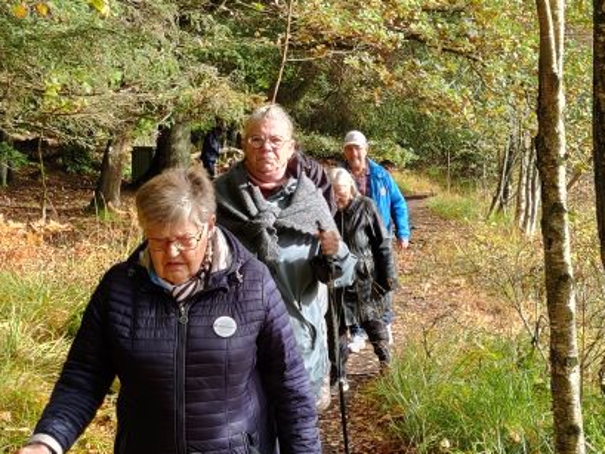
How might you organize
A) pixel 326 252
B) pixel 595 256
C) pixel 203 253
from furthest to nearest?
pixel 595 256 > pixel 326 252 > pixel 203 253

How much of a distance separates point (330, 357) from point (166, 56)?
278 inches

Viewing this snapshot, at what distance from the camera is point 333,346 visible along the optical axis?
4911 millimetres

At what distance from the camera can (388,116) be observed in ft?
54.8

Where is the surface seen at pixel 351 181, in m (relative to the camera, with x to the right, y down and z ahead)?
(0.32, -0.30, 5.10)

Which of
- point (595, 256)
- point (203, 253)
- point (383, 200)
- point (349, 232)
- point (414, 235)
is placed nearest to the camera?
point (203, 253)

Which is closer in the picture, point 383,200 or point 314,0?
point 383,200

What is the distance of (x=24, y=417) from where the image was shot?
5.20 meters

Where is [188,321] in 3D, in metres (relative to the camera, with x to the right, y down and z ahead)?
(-0.34, 0.28, 2.60)

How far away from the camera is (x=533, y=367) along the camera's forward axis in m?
5.36

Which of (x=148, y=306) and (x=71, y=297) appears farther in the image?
(x=71, y=297)

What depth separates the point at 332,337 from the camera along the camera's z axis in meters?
5.03

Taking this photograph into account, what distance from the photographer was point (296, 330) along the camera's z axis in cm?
385

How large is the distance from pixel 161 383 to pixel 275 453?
486mm

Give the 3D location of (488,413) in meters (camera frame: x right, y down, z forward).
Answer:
(1.10, 1.08, 4.74)

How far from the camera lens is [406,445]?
5.26 metres

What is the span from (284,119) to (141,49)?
7586 mm

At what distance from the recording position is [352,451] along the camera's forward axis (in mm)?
5557

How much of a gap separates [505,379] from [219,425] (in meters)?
3.00

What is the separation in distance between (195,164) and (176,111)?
9.33 metres

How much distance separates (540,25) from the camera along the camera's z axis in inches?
112

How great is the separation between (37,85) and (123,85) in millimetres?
1499

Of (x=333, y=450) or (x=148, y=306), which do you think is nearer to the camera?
(x=148, y=306)
